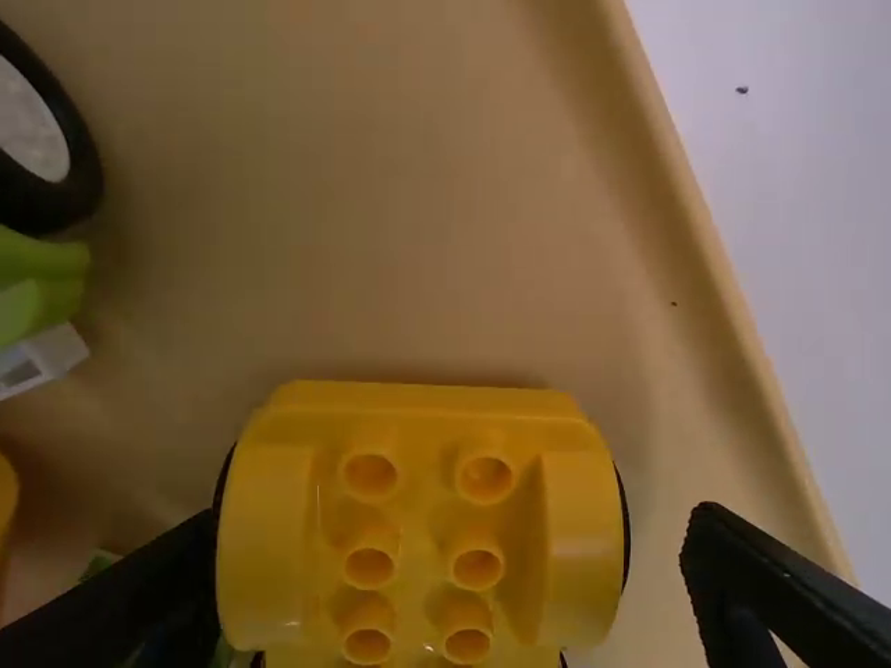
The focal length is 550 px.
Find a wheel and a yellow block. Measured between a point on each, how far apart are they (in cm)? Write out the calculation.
Wheel: pixel (31, 139), depth: about 6.5 cm
Yellow block: pixel (425, 522), depth: about 8.2 cm
Gap across the image: about 7.0 cm
Depth gap = 8.2 - 6.5 = 1.7 cm
Distance = sqrt(gap across the image^2 + depth gap^2) = sqrt(7.0^2 + 1.7^2) = 7.2 cm
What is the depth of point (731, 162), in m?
0.088
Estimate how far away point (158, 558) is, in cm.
7.4
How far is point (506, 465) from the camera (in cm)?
8.0
